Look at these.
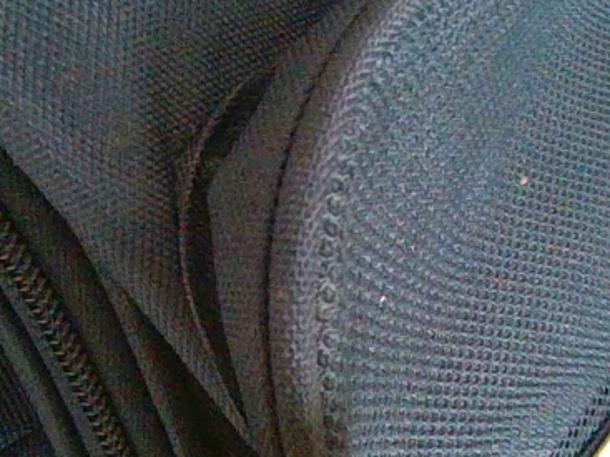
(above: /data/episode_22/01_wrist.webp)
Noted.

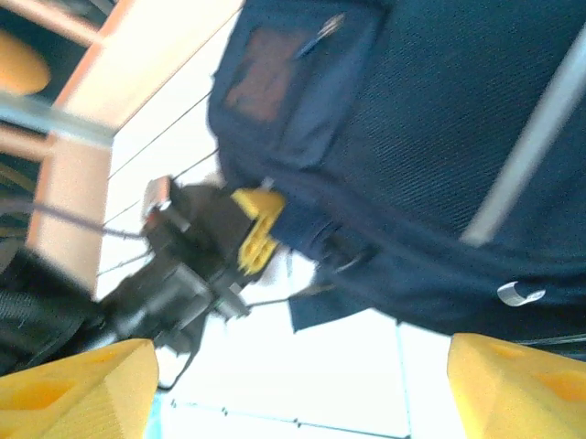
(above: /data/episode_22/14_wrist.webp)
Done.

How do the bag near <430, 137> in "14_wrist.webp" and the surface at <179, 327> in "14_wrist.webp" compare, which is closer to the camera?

bag near <430, 137> in "14_wrist.webp"

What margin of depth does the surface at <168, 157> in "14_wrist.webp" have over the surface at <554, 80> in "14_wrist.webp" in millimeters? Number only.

407

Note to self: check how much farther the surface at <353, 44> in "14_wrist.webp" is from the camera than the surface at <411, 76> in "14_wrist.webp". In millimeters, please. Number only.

38

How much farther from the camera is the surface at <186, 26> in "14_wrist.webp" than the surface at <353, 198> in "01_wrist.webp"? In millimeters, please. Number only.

462

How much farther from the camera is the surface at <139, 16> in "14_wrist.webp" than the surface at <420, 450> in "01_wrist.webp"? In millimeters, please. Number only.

437

